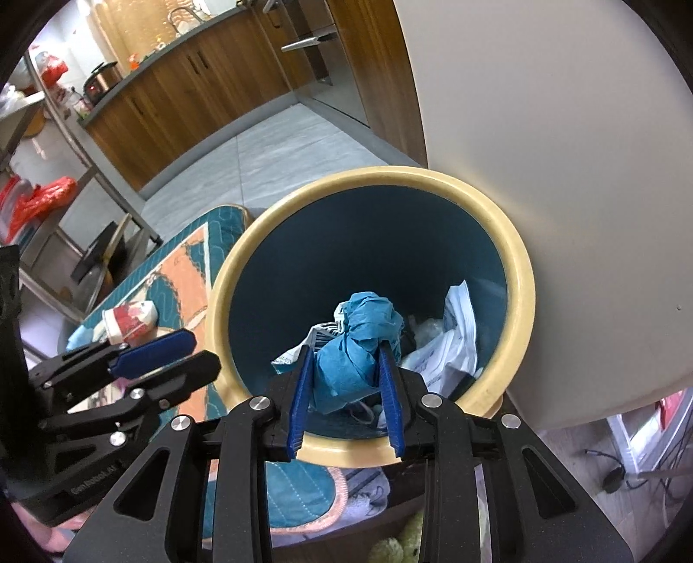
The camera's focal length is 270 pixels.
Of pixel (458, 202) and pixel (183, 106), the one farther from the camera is pixel (183, 106).
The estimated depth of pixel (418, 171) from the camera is 9.0 inches.
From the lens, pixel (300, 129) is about 41.4 inches away.
